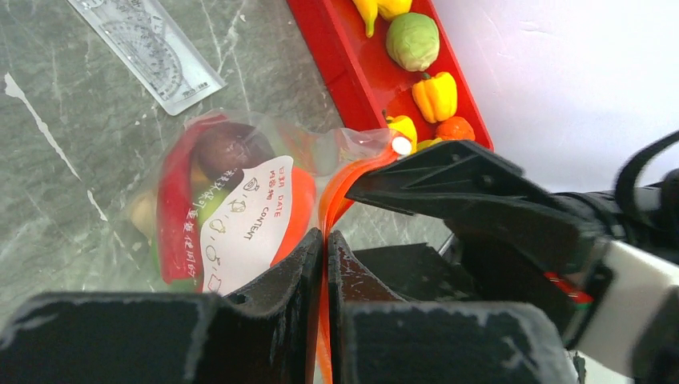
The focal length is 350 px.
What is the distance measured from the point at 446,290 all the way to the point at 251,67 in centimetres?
36.9

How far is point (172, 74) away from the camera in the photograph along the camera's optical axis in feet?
1.210

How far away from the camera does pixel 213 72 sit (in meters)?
0.401

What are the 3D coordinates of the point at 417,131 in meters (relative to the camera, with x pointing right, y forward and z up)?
(0.144, 0.631, 0.114)

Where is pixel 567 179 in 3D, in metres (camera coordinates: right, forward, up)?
(0.437, 0.655, 0.028)

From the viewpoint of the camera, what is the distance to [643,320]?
134 mm

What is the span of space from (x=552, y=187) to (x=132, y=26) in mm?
733

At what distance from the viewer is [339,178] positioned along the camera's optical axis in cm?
17.6

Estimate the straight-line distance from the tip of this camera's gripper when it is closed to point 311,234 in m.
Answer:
0.018

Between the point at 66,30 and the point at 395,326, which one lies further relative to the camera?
the point at 66,30

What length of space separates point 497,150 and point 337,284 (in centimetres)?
72.1

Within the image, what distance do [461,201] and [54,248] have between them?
31.4 centimetres

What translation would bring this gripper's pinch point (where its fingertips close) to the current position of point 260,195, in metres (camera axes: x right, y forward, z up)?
(-0.035, 0.033, 0.017)

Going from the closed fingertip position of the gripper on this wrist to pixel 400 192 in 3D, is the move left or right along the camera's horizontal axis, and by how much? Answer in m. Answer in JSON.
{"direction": "right", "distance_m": 0.039}

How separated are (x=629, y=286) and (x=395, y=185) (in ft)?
0.359

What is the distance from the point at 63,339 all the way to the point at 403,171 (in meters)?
0.180

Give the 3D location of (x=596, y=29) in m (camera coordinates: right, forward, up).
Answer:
(0.397, 0.527, 0.255)

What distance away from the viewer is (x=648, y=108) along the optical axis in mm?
532

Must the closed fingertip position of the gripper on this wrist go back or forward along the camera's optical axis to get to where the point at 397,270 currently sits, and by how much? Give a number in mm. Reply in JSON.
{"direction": "forward", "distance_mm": 61}

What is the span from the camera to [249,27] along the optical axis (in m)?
0.452

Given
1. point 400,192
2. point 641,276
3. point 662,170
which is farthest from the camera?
point 662,170

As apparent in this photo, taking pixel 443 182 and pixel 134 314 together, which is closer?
pixel 134 314

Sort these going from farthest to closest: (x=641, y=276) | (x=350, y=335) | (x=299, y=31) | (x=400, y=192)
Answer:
1. (x=299, y=31)
2. (x=400, y=192)
3. (x=641, y=276)
4. (x=350, y=335)

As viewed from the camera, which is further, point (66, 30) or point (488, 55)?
point (488, 55)

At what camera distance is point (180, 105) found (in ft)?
1.209

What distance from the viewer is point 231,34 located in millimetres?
433

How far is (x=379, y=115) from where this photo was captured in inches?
17.95
